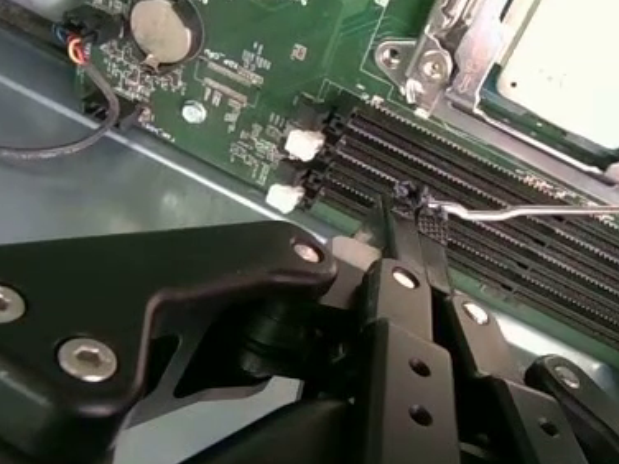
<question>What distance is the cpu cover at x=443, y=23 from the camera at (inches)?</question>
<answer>About 6.7 in.</answer>
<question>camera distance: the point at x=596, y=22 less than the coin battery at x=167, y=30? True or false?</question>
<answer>True</answer>
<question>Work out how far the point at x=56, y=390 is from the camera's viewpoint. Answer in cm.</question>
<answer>Close to 6.7 cm.</answer>
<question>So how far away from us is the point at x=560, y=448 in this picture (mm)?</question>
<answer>It's 87 mm away.</answer>
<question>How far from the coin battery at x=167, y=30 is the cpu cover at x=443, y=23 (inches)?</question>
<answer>Roughly 3.3 in.</answer>
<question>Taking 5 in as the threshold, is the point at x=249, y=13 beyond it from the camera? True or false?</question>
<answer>True</answer>
